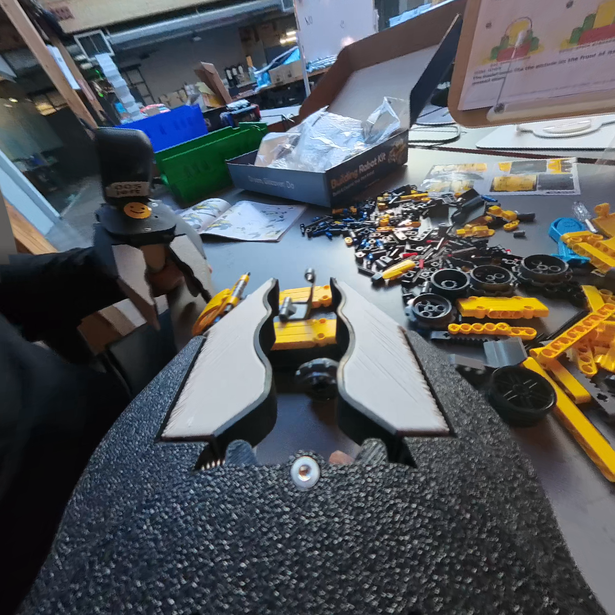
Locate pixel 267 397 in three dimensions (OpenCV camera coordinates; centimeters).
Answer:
(-1.1, 2.5, 7.1)

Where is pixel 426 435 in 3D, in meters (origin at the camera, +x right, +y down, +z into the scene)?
(0.029, 0.031, 0.063)

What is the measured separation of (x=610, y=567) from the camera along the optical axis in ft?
0.36

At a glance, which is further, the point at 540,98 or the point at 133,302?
the point at 540,98

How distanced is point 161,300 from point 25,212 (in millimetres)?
4800

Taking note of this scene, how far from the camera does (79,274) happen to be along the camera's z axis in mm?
340

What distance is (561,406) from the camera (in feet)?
0.49

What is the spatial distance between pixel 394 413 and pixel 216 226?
1.527ft

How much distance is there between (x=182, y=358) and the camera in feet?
0.27

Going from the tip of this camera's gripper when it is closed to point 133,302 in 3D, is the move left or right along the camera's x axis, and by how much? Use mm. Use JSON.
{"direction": "left", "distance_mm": 167}

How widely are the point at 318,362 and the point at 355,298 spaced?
0.234 feet

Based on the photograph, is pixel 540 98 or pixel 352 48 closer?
pixel 540 98

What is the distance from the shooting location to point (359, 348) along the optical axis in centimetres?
8.8

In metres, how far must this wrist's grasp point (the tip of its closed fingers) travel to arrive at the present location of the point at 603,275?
0.24

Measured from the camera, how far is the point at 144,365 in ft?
1.24

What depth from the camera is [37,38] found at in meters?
3.27

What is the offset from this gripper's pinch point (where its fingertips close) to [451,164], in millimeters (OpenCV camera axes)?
(258, -242, 308)

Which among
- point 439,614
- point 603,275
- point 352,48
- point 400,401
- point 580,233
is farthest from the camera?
point 352,48

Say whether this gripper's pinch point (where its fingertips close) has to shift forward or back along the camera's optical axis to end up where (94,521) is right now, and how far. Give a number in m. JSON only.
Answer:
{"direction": "back", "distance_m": 0.105}

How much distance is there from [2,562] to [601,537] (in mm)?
366

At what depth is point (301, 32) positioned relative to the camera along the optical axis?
7.946 feet

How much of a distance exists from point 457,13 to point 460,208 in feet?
1.53

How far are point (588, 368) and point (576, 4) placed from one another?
477 millimetres

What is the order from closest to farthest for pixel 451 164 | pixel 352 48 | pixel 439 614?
pixel 439 614
pixel 451 164
pixel 352 48

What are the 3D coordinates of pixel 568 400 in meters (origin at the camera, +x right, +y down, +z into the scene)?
(0.152, 0.054, 0.150)

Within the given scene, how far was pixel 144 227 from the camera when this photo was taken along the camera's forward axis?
0.28 metres

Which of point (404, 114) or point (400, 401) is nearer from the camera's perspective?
point (400, 401)
